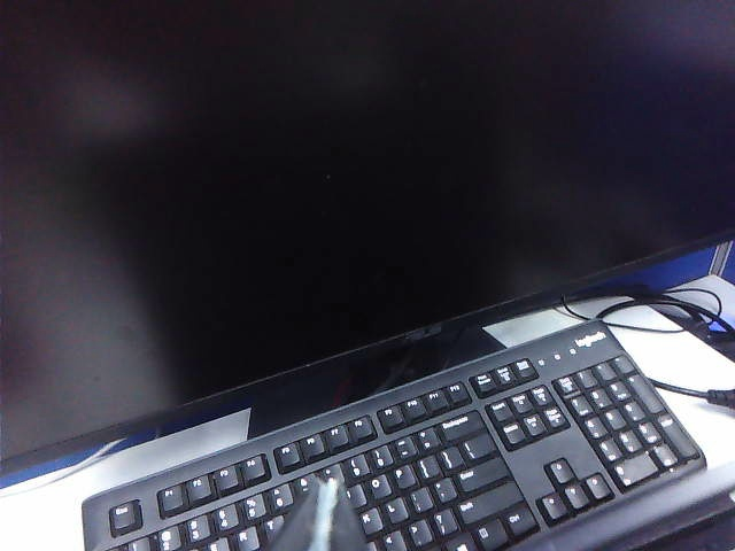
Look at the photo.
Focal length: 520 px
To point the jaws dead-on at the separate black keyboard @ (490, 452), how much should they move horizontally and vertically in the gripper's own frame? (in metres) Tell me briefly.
Move 0.094m to the right and 0.231m down.
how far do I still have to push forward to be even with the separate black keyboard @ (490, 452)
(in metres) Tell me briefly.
About 0.220m.
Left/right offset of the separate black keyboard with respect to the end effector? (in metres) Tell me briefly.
My estimate is 0.094m to the right.
